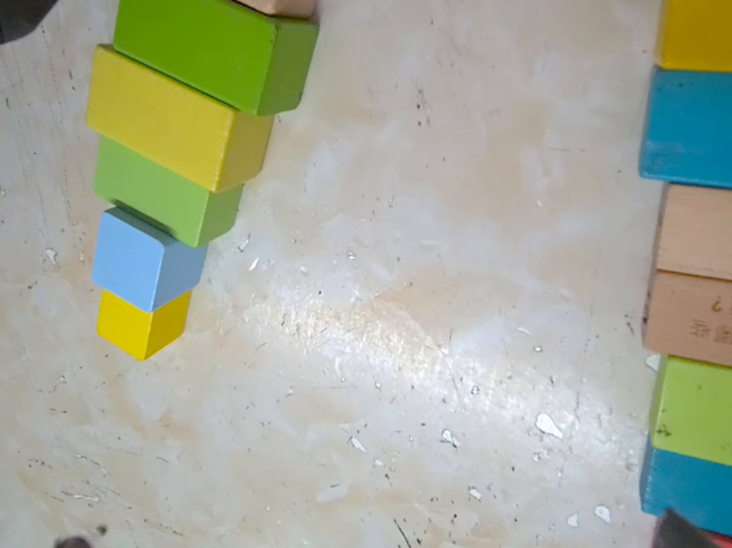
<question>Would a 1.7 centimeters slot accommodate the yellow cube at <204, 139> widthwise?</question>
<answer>No.</answer>
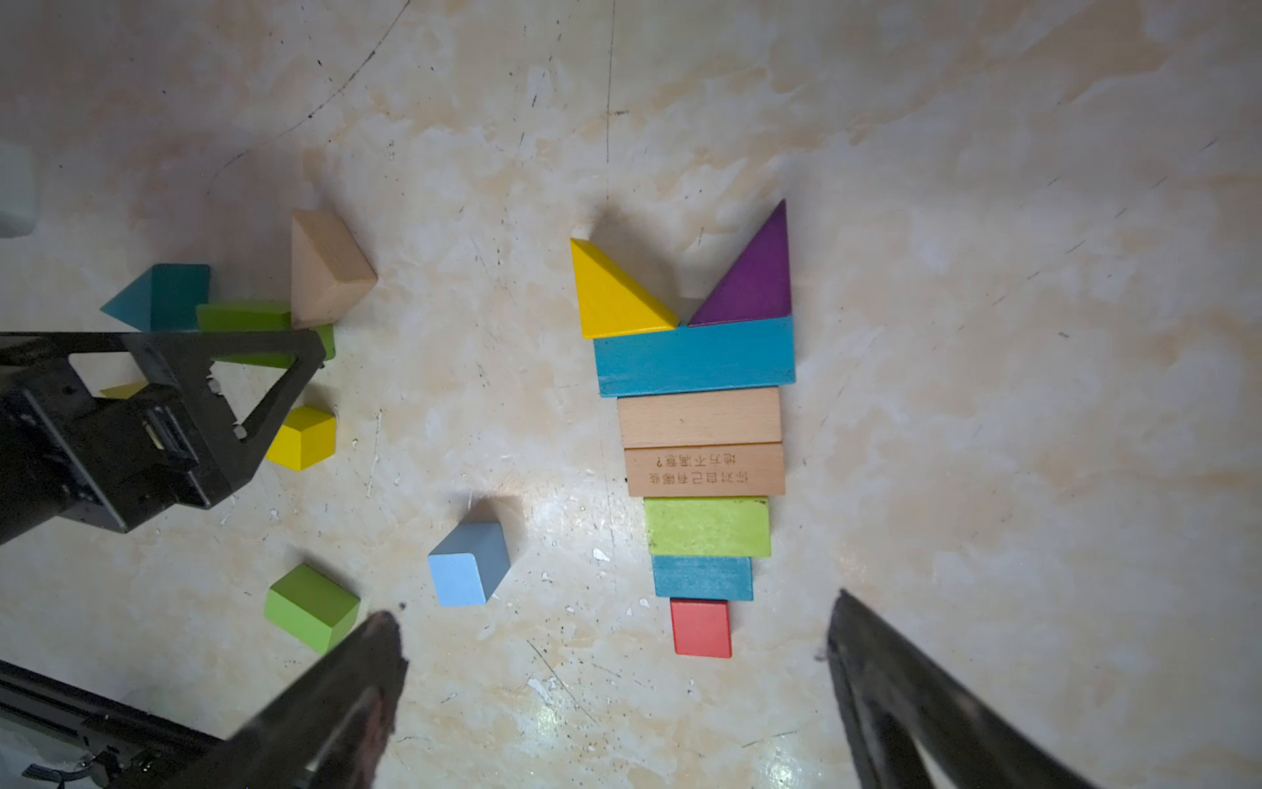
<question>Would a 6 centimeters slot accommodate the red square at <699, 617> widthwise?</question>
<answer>Yes.</answer>
